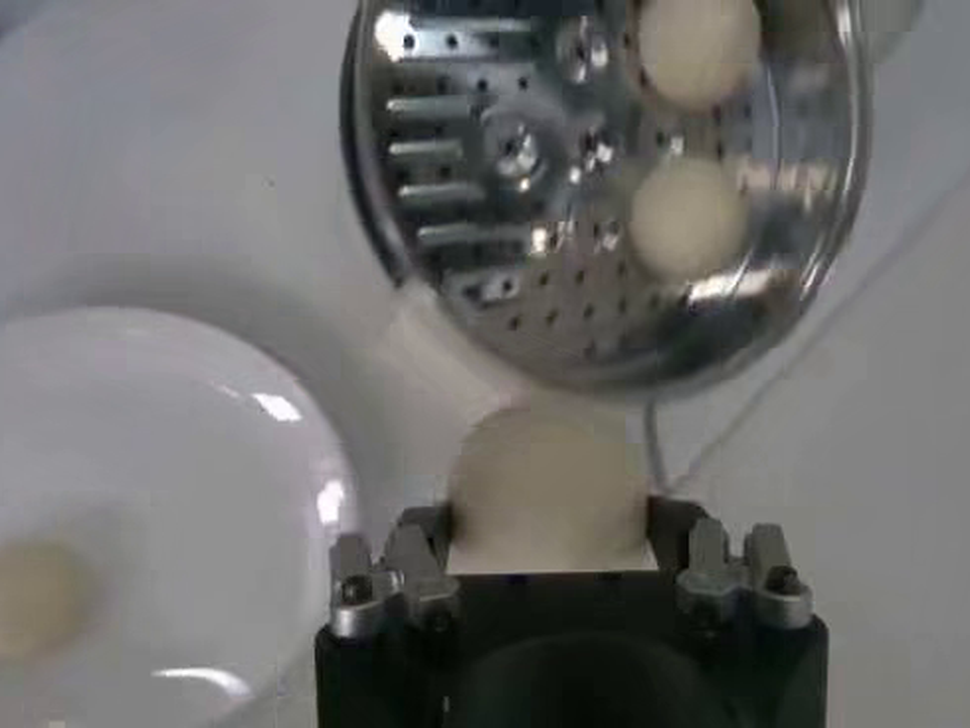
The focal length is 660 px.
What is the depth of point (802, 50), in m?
0.400
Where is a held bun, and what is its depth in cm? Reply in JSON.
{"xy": [553, 481], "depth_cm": 22.9}
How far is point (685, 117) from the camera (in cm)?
41.6
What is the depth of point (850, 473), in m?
0.646
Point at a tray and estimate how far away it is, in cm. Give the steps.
Location: (489, 190)
Edges: (355, 197), (860, 197)
Size in the image = 860 - 355 = 505 px
Physical size ≈ 28.8 cm
Depth = focal length * physical size / size in the image = 660 * 28.8 / 505 = 37.6 cm
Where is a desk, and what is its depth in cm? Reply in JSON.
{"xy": [135, 181], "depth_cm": 44.9}
